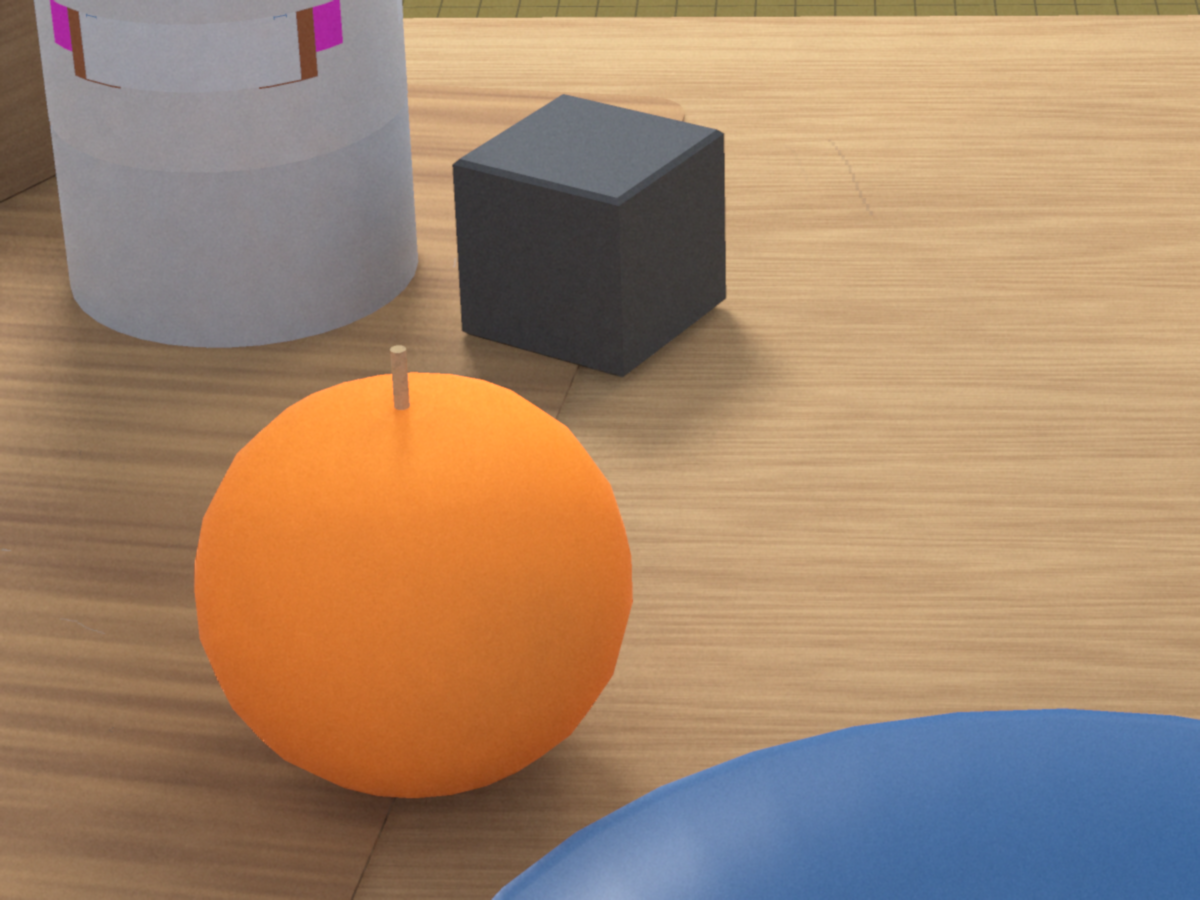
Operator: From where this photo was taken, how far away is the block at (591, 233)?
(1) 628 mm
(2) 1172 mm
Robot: (1)
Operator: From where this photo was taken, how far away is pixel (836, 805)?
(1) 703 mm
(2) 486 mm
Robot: (2)
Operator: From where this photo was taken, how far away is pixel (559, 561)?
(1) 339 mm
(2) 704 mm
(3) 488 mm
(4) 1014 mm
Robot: (3)
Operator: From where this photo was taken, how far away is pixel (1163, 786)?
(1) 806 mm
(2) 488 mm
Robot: (2)
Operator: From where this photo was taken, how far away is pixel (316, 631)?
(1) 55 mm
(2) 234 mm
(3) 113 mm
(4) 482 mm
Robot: (4)
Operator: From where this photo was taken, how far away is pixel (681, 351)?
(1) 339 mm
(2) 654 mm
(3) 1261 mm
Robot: (2)
